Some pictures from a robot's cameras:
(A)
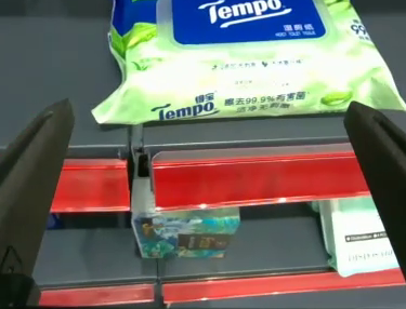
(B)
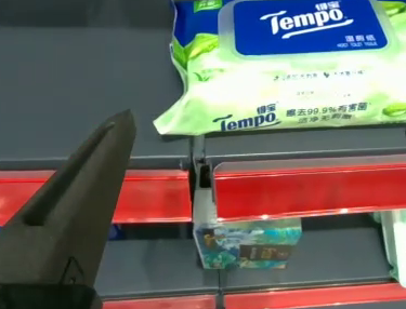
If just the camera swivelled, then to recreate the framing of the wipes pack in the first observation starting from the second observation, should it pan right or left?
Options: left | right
right
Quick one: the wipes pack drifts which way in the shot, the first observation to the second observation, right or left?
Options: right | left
right
